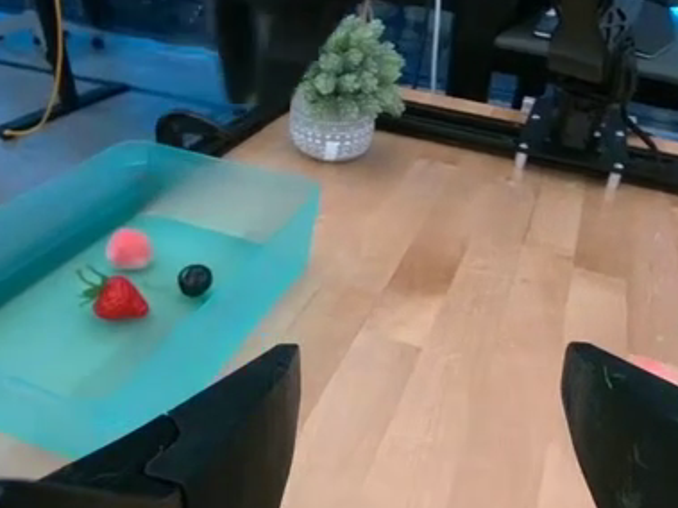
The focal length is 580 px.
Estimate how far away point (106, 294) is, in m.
0.392
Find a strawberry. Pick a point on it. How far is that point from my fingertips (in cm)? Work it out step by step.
Where the fingertips would meet: pixel (434, 375), depth ≈ 11.0 cm
Strawberry: pixel (115, 296), depth ≈ 39.2 cm
Ahead = object depth - fingertip depth = 39.2 - 11.0 = 28.2 cm
Right of the fingertips ≈ -19.0 cm
Down from the fingertips ≈ -0.4 cm
Total distance = √(ahead² + right² + down²) = √(28.2² + (-19.0)² + (-0.4)²) = 34.0 cm
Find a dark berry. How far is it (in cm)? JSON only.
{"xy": [194, 278], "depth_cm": 42.4}
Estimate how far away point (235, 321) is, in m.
0.379
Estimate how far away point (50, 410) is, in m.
0.286
